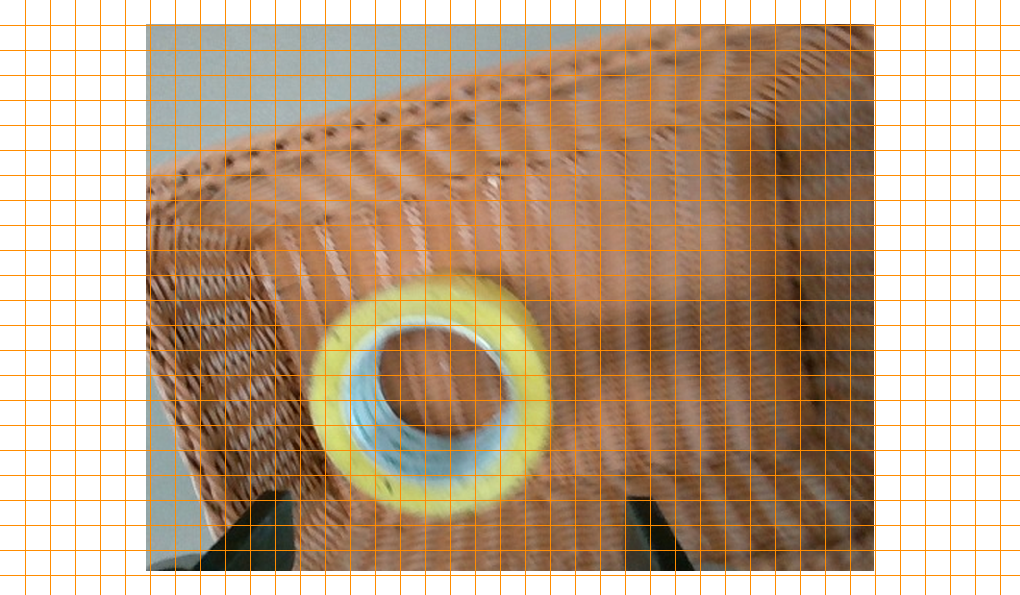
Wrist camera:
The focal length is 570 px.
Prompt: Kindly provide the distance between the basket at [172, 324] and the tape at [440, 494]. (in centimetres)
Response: It's about 15.1 centimetres.

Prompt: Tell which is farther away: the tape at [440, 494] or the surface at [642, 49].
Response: The tape at [440, 494] is further.

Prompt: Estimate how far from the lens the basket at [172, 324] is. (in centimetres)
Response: Estimated at 26.3 centimetres.

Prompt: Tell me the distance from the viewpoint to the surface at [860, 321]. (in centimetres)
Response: Close to 25.3 centimetres.

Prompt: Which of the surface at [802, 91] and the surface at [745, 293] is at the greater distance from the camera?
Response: It would be the surface at [745, 293].

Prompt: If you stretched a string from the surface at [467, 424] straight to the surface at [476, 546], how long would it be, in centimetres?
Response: My estimate is 6.5 centimetres.

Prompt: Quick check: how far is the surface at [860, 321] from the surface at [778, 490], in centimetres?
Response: roughly 9.2 centimetres

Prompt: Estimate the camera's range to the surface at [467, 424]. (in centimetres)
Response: Estimated at 31.5 centimetres.

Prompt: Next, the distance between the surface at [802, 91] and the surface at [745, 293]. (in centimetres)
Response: I get 9.5 centimetres.

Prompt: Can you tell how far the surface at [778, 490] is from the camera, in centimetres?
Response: It's 28.0 centimetres away.

